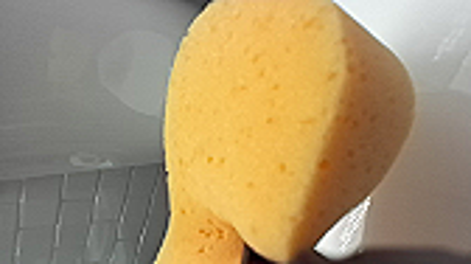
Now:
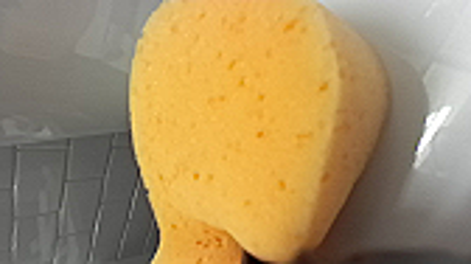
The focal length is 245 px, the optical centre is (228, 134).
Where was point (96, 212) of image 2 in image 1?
[144, 221]
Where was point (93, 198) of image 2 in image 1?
[143, 211]
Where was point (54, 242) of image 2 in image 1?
[113, 244]
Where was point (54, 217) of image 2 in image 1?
[116, 224]
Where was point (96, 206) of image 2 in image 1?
[144, 216]
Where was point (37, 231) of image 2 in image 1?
[104, 234]
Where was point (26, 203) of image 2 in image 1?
[100, 211]
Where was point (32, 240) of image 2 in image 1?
[99, 240]
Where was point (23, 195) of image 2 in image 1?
[99, 205]
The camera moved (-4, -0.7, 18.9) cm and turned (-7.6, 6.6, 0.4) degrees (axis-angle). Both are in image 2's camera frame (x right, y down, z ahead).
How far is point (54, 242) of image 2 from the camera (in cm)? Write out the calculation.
Match in image 1: (113, 244)
Lens distortion: small
With the camera's turn undone = (113, 244) rotated by (7.6, -6.6, -0.4) degrees = (84, 213)
Disparity in x = 84 - 54 = 30 px
Pixels from centre = 84 - 228 = -144 px
Depth = (focal length * move right - pixels from centre * move ahead) / disparity = (245 * (-4) - (-144) * 18.9) / 30 = (-980 - (-2721.6)) / 30 = 1741.6 / 30 = 58.1 cm
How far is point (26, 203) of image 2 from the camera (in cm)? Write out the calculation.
Match in image 1: (100, 211)
Lens distortion: small
With the camera's turn undone = (100, 211) rotated by (7.6, -6.6, -0.4) degrees = (67, 182)
Disparity in x = 67 - 26 = 41 px
Pixels from centre = 67 - 228 = -161 px
Depth = (focal length * move right - pixels from centre * move ahead) / disparity = (245 * (-4) - (-161) * 18.9) / 41 = (-980 - (-3042.9)) / 41 = 2062.9 / 41 = 50.3 cm
